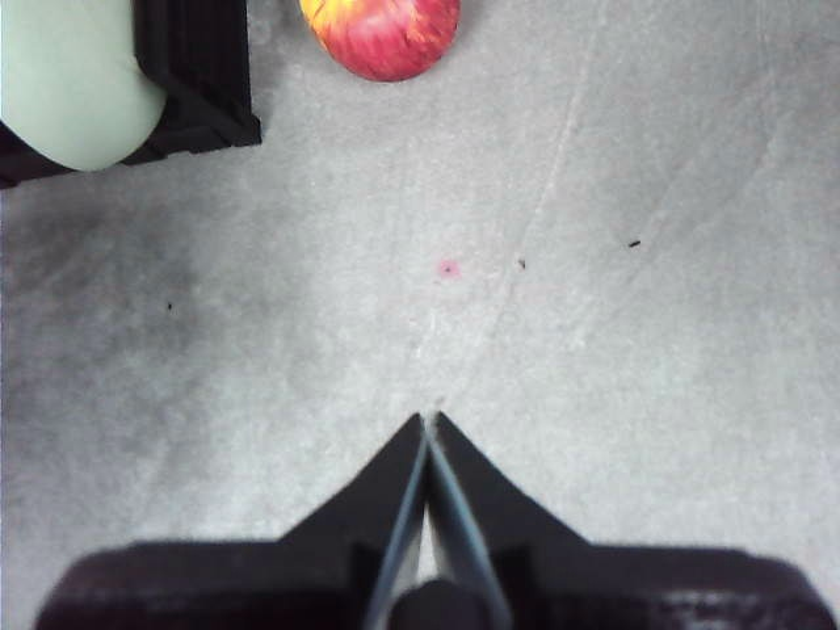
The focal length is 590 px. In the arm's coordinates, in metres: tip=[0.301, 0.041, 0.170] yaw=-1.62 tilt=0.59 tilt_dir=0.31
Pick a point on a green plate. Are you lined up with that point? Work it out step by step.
Green plate: pixel (74, 92)
Where the gripper would land: (502, 422)
Offset right in the image ≈ -0.144 m
Offset up in the image ≈ 0.119 m
Image right, in the arm's axes = (cos(yaw), sin(yaw)) = (cos(-1.62), sin(-1.62)) = (-0.049, -0.999)
Image up, in the arm's axes = (-sin(yaw), cos(yaw)) = (0.999, -0.049)
Move = offset right × image right + offset up × image up = -0.144 × (-0.049, -0.999) + 0.119 × (0.999, -0.049) = (0.126, 0.138) m
New position = tip + move = (0.301, 0.041) + (0.126, 0.138) = (0.427, 0.179) m
Length of the move = √(0.126² + 0.138²) = 0.187 m
Lined up (within 0.02 m)? 0.187 ≥ 0.02, so no
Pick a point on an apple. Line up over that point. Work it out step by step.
Apple: pixel (382, 30)
Where the gripper would land: (502, 422)
Offset right in the image ≈ -0.043 m
Offset up in the image ≈ 0.168 m
Image right, in the arm's axes = (cos(yaw), sin(yaw)) = (cos(-1.62), sin(-1.62)) = (-0.049, -0.999)
Image up, in the arm's axes = (-sin(yaw), cos(yaw)) = (0.999, -0.049)
Move = offset right × image right + offset up × image up = -0.043 × (-0.049, -0.999) + 0.168 × (0.999, -0.049) = (0.170, 0.035) m
New position = tip + move = (0.301, 0.041) + (0.170, 0.035) = (0.471, 0.076) m
Length of the move = √(0.170² + 0.035²) = 0.174 m
Lined up to begin with (within 0.02 m)? 0.174 ≥ 0.02, so no
